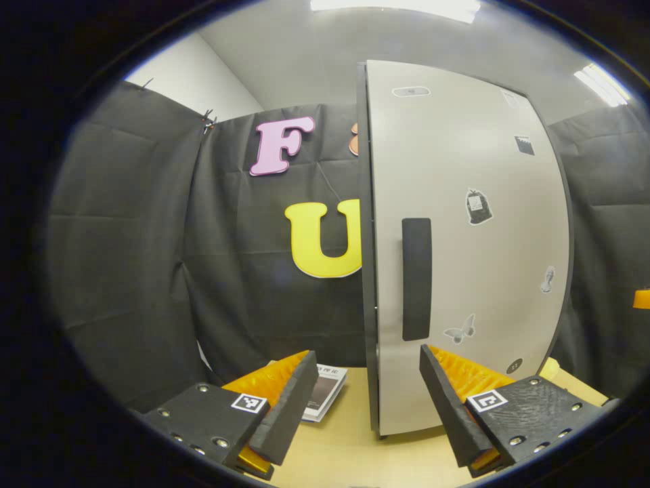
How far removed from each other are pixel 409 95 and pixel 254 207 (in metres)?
0.77

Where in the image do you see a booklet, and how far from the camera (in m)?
[326,396], 0.479 m

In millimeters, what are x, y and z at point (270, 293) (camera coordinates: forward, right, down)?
(851, -230, 224)

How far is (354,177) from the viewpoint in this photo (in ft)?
2.76

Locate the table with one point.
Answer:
[347,450]

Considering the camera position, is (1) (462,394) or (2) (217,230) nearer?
(1) (462,394)

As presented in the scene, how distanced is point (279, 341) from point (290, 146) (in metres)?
0.98

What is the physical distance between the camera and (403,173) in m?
0.27

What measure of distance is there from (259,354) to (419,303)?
896 mm

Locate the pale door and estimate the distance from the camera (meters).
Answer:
[477,203], 0.253 meters

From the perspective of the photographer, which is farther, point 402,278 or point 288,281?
point 288,281

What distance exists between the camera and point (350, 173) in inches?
33.34

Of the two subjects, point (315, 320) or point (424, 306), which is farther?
point (315, 320)

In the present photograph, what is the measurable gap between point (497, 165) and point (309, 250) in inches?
27.37

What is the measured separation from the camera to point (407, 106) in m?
0.27

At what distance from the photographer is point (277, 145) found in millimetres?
910

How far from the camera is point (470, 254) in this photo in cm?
25.7

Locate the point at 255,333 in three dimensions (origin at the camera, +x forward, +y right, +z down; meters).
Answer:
(0.860, -0.328, 0.445)

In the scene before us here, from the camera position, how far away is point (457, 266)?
260 mm

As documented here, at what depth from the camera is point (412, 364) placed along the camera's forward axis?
0.27 meters
